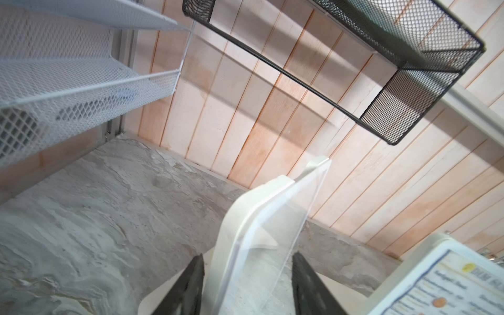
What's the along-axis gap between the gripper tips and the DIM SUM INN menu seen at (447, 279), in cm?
approx. 4.9cm
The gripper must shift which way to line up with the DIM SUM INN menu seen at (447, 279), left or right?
right
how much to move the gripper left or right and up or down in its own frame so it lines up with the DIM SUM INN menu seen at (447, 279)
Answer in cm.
right by 20.9cm, down by 9.7cm
